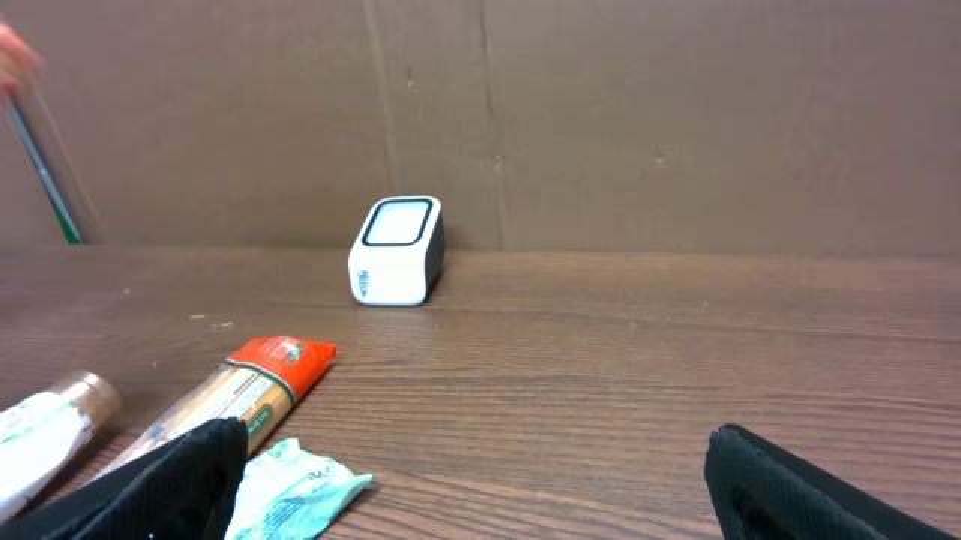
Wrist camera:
Input: Compute the x-y correction (tool frame, no approach) needed to point the gripper at the teal packet. [millimetres] Positive means right and up.
Output: [-108, -170]
Input: How far does the TCP still need to travel forward to reach the level of the teal packet (millimetres)?
Output: 138
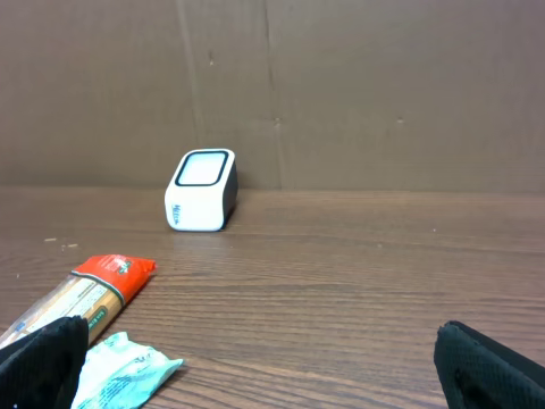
Input: Compute the x-y correction (tool frame, no approach) needed to point the gripper at the teal packet located at (126, 369). [millimetres] Positive means right and up.
Output: [-108, -170]
Input: How far does the TCP still need to travel forward to reach the level of the teal packet located at (126, 369) (millimetres)?
Output: 137
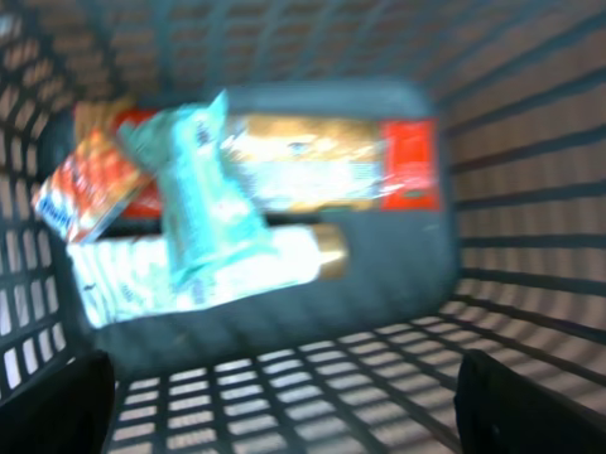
Input: How far does the TCP still need to travel forward to reach the level of the teal packet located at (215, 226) (millimetres)?
Output: 204
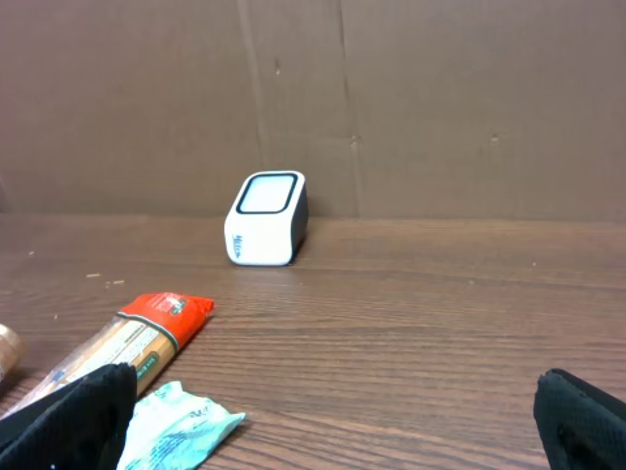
Input: How far does the TCP still need to travel forward to reach the level of the teal packet (millimetres)?
Output: 138
